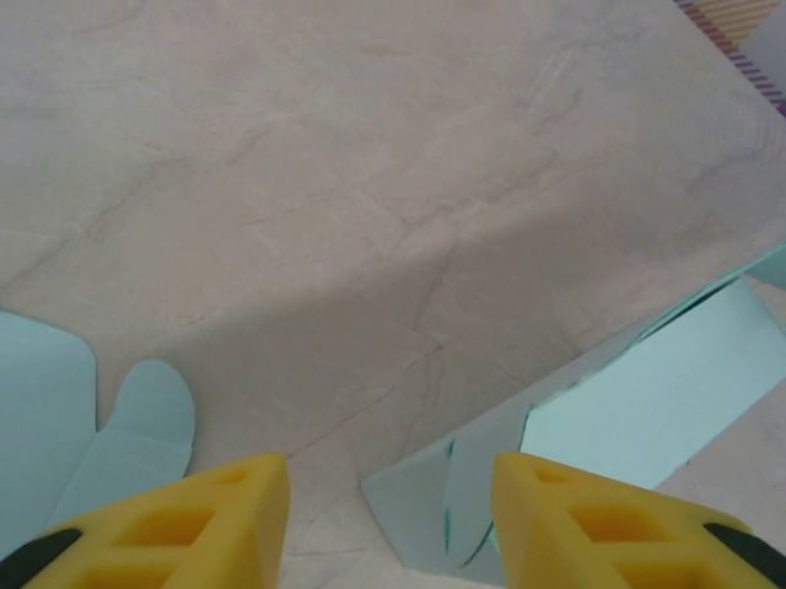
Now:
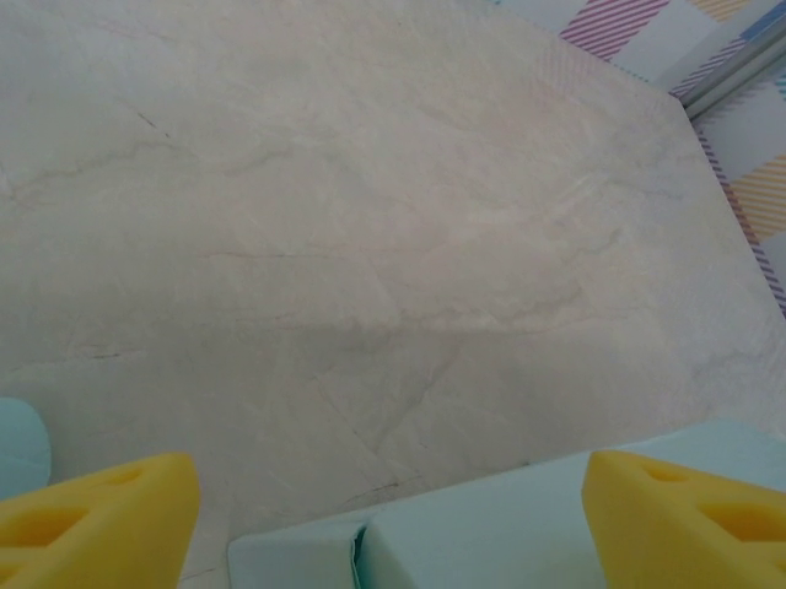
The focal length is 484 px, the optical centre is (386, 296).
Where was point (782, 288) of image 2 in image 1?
[772, 83]
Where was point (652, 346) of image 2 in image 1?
[640, 179]
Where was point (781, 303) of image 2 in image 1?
[773, 98]
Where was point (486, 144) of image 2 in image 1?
[432, 59]
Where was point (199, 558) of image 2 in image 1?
[312, 431]
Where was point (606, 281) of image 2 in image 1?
[579, 138]
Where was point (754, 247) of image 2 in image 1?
[731, 55]
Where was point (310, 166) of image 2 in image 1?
[289, 134]
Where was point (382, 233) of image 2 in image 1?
[366, 166]
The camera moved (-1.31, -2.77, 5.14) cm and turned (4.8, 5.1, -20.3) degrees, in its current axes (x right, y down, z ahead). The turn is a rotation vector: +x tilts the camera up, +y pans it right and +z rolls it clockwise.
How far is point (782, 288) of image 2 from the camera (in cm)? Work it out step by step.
Same point in image 1: (772, 83)
Lens distortion: small
Without the rotation = (772, 83) rotated by (-4.8, -5.1, 20.3) degrees = (738, 267)
Shift in x = 738 - 782 = -44 px
Pixels from centre = 738 - 386 = 352 px
Depth = (focal length * move right - pixels from centre * move ahead) / shift = (484 * (-1.31) - 352 * 5.14) / (-44) = (-634.04 - 1809.28) / (-44) = -2443.32 / (-44) = 55.5 cm
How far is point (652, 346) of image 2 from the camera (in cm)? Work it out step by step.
Same point in image 1: (640, 179)
Lens distortion: small
Without the rotation = (640, 179) rotated by (-4.8, -5.1, 20.3) degrees = (602, 307)
Shift in x = 602 - 652 = -50 px
Pixels from centre = 602 - 386 = 216 px
Depth = (focal length * move right - pixels from centre * move ahead) / shift = (484 * (-1.31) - 216 * 5.14) / (-50) = (-634.04 - 1110.24) / (-50) = -1744.28 / (-50) = 34.9 cm
